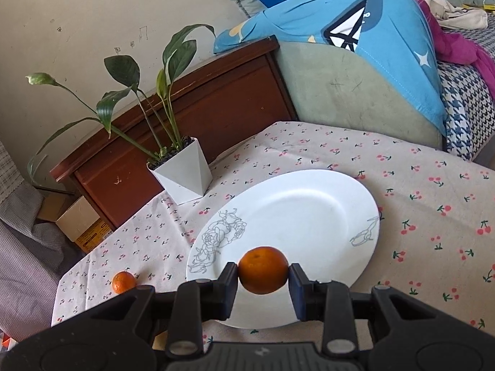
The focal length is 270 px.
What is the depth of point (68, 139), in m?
0.685
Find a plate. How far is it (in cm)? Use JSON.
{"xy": [319, 209], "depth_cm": 28.1}
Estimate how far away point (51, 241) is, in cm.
48.8
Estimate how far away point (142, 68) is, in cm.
70.9
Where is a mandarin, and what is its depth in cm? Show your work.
Pixel: (263, 270)
Opposite edges: (261, 246), (266, 294)
Apparent size = √((266 − 261)² + (294 − 246)²) = 48 px
Actual size ≈ 2.6 cm
Depth = focal length × actual size / apparent size = 270 × 2.6 / 48 = 14.6 cm
